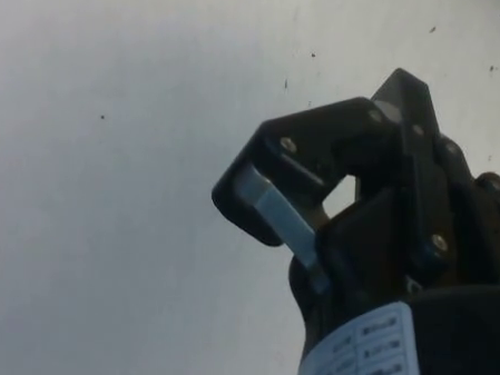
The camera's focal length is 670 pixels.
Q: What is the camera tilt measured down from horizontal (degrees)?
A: Roughly 66°.
